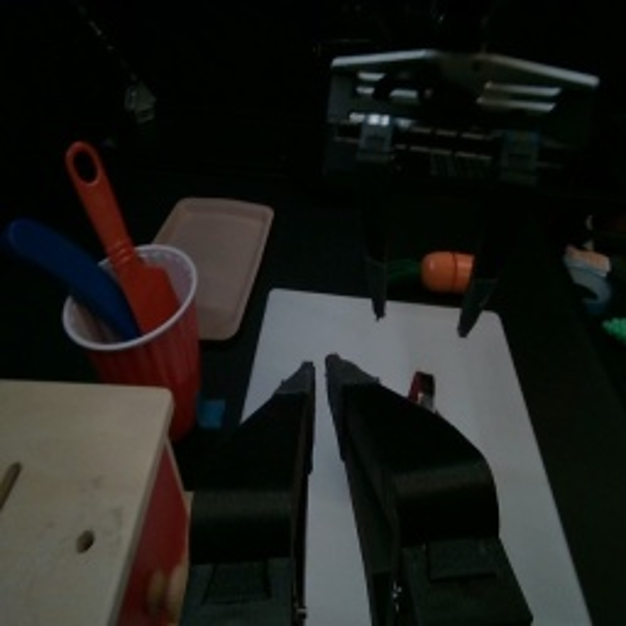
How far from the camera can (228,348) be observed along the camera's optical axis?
38.8 centimetres

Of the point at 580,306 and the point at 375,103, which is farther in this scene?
the point at 580,306

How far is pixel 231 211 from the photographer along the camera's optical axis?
53.2 centimetres

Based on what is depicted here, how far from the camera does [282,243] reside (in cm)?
49.5

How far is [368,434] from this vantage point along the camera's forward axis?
89 millimetres

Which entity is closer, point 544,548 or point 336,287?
point 544,548

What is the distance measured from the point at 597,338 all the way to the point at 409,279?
201 mm

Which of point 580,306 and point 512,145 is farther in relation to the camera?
point 580,306

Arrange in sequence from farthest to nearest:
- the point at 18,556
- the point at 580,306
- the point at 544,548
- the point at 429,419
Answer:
the point at 580,306, the point at 544,548, the point at 18,556, the point at 429,419

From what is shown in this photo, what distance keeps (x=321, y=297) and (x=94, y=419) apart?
263 millimetres

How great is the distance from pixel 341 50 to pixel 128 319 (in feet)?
1.610

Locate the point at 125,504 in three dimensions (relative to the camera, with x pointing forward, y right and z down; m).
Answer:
(0.187, -0.092, 0.071)

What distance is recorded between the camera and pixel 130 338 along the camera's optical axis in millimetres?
295

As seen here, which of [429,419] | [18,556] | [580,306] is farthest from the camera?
[580,306]

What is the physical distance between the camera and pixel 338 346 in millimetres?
391

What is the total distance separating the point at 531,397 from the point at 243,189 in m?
0.428

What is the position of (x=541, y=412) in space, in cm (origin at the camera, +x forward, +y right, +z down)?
(34.6, 20.9, 6.8)

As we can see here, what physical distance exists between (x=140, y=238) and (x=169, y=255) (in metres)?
0.224

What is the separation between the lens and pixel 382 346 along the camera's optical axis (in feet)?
1.285

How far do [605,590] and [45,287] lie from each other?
1.868ft

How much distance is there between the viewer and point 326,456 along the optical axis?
319 mm

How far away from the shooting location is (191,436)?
0.328 m

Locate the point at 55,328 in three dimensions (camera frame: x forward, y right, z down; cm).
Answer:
(40.3, -27.5, 1.2)
